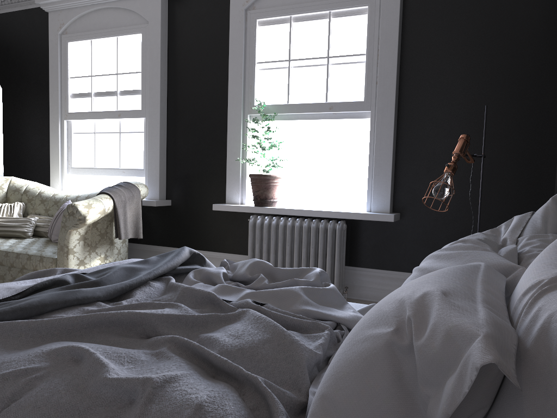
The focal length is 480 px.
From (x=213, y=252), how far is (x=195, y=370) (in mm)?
4388

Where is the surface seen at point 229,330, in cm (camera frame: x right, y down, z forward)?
(-16, 37, 162)

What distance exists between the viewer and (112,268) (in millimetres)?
2347

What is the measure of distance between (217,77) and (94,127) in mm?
1917

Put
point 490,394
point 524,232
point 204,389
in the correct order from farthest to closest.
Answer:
1. point 524,232
2. point 204,389
3. point 490,394

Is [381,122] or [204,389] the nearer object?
[204,389]

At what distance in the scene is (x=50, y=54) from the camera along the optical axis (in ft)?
21.0

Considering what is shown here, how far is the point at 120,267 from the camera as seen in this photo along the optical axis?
2339 mm

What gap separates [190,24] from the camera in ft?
18.5

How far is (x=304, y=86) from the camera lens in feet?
16.5

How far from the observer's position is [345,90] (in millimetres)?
4839

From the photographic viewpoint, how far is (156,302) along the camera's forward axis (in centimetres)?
191

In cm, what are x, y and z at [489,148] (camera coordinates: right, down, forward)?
(192, -64, 440)

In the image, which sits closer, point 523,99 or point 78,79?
point 523,99

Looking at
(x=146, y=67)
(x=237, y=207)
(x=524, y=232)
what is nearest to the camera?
(x=524, y=232)

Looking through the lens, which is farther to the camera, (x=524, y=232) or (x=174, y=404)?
(x=524, y=232)

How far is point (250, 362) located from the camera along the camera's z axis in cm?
142

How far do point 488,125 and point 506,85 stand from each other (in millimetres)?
375

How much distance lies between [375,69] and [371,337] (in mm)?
4048

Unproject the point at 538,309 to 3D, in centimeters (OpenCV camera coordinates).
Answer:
(51, 18, 94)

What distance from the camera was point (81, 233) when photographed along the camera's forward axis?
177 inches

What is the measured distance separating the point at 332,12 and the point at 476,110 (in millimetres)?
1721

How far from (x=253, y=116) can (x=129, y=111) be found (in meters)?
1.71
